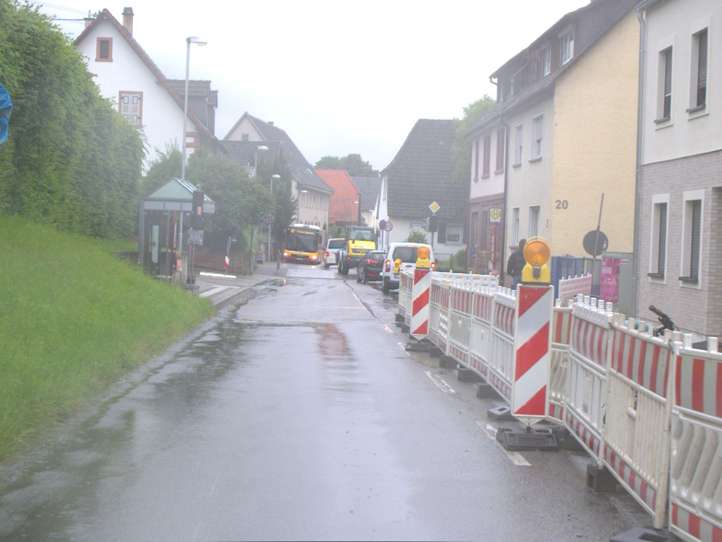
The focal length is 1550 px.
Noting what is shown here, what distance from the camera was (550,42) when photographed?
5373cm

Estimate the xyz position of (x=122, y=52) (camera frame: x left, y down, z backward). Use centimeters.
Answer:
(1104, -1005, -7135)

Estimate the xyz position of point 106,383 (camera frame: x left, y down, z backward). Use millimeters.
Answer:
(2681, 1173, -16248)

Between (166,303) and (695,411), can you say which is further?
(166,303)

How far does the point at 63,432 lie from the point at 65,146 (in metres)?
21.3

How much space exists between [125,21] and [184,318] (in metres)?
46.6

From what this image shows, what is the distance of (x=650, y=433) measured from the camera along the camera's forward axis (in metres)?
8.75

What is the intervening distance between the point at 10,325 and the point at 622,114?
32890mm

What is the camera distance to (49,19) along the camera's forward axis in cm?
3017

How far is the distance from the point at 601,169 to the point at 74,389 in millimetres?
34589

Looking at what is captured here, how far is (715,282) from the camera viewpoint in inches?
1004

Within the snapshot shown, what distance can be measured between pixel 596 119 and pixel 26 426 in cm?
3671

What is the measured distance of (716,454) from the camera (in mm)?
7391

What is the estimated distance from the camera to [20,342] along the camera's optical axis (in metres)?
16.1

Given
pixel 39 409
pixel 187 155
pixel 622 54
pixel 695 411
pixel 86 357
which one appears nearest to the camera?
pixel 695 411

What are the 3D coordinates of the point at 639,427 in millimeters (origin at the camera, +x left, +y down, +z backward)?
(-1642, 917, -9160)

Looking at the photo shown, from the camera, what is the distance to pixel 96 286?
2549 cm

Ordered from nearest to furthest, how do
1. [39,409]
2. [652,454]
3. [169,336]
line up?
[652,454] → [39,409] → [169,336]

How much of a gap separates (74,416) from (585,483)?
456 centimetres

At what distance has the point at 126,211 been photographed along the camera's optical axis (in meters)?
47.5

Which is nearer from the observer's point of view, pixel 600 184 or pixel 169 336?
pixel 169 336

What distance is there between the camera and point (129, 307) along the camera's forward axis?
25361mm
